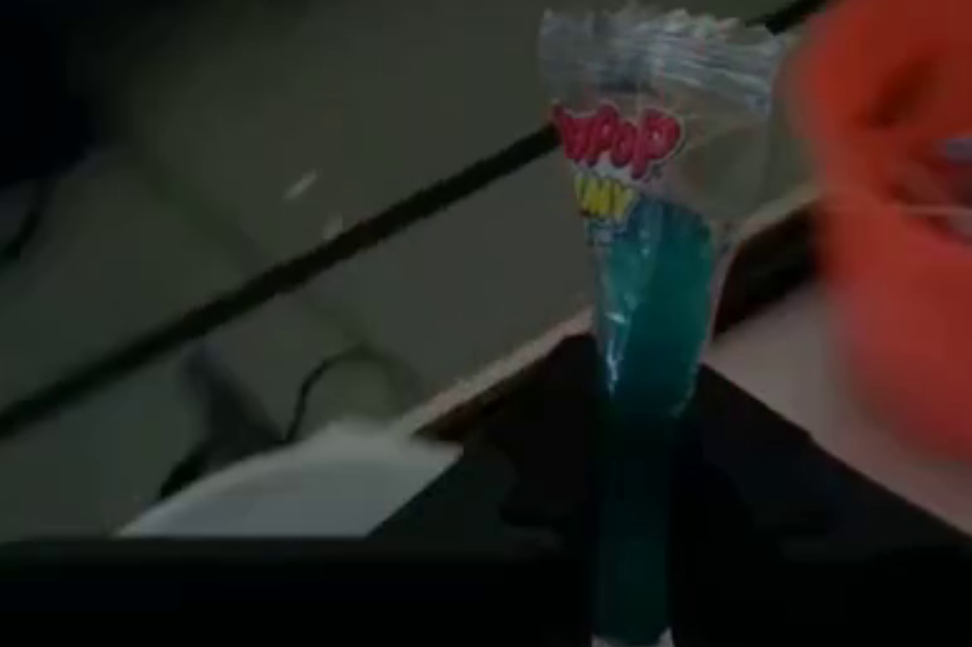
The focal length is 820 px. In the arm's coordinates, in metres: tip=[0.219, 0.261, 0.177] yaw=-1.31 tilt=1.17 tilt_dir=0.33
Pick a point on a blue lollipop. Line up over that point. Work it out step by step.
Blue lollipop: pixel (643, 192)
Going straight down, the gripper lands at: (625, 379)
Offset right in the picture ≈ 0.005 m
Offset up in the picture ≈ 0.000 m
Picture right, in the arm's axes = (cos(yaw), sin(yaw)) = (cos(-1.31), sin(-1.31)) = (0.258, -0.966)
Picture up, in the arm's axes = (-sin(yaw), cos(yaw)) = (0.966, 0.258)
Move = offset right · picture right + offset up · picture up = 0.005 · (0.258, -0.966) + 0.000 · (0.966, 0.258) = (0.001, -0.005) m
New position = tip + move = (0.219, 0.261) + (0.001, -0.005) = (0.220, 0.256) m
Length of the move = √(0.001² + (-0.005)²) = 0.005 m
Already lined up (within 0.02 m)? 0.005 < 0.02, so yes
